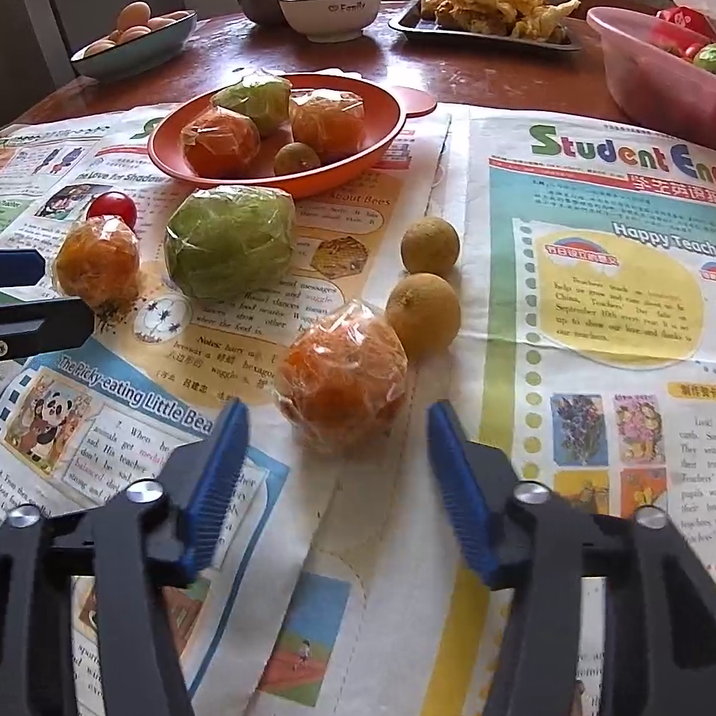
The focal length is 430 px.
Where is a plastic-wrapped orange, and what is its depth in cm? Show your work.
Location: (340, 378)
Endpoints: (291, 421), (397, 337)
Size in pixels = sqrt((397 - 291)**2 + (421 - 337)**2) = 135 px
Real size ~ 3.7 cm
Depth = focal length * real size / size in pixels = 430 * 3.7 / 135 = 11.8 cm
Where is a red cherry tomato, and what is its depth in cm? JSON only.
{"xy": [119, 204], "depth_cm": 19.8}
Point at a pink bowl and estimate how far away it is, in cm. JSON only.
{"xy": [662, 91], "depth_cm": 19.8}
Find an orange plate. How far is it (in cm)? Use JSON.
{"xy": [383, 106], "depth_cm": 23.0}
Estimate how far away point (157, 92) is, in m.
0.372
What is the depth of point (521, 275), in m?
0.163
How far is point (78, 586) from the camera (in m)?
0.098
